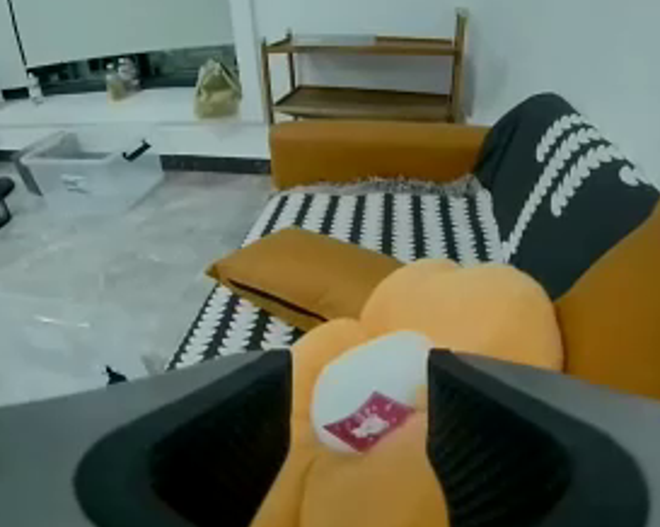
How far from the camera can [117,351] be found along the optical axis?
1039mm

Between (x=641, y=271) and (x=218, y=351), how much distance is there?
556 mm

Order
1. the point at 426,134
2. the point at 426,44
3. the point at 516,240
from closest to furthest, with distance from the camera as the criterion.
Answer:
the point at 516,240
the point at 426,134
the point at 426,44

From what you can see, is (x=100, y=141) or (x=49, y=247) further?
(x=100, y=141)

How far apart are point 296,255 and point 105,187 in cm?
140.5

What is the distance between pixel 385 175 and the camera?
0.859 meters

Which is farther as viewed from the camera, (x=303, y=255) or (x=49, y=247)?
(x=49, y=247)

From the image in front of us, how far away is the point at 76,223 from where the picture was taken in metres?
1.563

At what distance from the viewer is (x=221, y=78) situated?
1.459 metres

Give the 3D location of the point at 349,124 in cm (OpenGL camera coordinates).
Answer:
(4.5, 33.4, -83.7)

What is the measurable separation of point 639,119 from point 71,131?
2.499m

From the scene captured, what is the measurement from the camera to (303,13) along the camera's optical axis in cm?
121.6

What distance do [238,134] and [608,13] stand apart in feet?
5.133

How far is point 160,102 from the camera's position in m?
1.728

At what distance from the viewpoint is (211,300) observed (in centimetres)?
68.4

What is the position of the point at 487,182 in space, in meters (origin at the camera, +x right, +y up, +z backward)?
(0.360, 0.175, -0.776)

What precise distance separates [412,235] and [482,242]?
148 millimetres

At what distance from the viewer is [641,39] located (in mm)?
324

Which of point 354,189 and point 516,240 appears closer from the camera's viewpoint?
point 516,240

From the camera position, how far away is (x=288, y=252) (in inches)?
22.40

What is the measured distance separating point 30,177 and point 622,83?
2499 millimetres

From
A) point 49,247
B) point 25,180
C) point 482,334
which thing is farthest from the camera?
point 25,180

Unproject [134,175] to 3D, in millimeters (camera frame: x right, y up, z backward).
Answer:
(-947, 385, -1623)
